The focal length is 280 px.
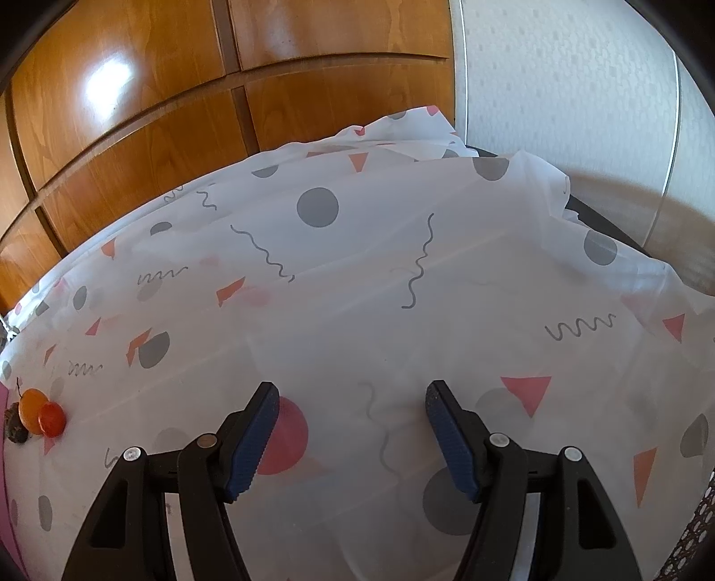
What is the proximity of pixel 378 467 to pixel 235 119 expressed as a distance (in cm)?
43.0

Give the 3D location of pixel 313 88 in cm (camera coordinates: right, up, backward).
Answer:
(-5.5, 33.1, -30.4)

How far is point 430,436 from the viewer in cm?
10.6

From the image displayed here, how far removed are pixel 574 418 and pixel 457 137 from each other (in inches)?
14.81

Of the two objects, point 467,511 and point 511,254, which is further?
point 511,254

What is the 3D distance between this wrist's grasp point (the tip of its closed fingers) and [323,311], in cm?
5.1

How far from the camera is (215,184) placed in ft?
0.81

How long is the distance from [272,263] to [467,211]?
0.496 feet

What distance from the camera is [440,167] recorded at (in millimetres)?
174

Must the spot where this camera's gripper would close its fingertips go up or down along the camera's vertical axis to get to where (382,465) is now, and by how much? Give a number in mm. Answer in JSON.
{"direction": "down", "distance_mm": 26}

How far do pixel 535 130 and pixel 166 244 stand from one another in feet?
1.75

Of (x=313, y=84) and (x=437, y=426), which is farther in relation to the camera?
(x=313, y=84)

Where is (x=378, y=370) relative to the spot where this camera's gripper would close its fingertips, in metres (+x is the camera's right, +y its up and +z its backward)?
(0.012, 0.008, -0.002)

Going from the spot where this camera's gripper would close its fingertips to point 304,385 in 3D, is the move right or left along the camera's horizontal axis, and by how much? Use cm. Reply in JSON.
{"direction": "left", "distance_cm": 2.4}

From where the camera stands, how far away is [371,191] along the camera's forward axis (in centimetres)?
18.5

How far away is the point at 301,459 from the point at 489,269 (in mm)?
159

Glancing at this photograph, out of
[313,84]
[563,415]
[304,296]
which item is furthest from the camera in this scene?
[313,84]

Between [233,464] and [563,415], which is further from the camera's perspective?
[563,415]

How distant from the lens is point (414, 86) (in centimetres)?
34.8

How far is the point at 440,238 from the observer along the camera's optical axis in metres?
0.19

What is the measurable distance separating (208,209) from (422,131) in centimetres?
28.0

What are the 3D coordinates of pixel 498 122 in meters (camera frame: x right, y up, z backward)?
(0.259, 0.334, -0.344)

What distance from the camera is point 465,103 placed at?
0.38m

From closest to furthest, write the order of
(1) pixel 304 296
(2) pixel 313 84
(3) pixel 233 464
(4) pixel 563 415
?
(3) pixel 233 464, (4) pixel 563 415, (1) pixel 304 296, (2) pixel 313 84

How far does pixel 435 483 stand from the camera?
92mm

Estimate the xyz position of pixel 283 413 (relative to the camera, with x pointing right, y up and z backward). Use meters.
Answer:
(-0.031, -0.048, -0.121)

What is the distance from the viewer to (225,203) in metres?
0.25
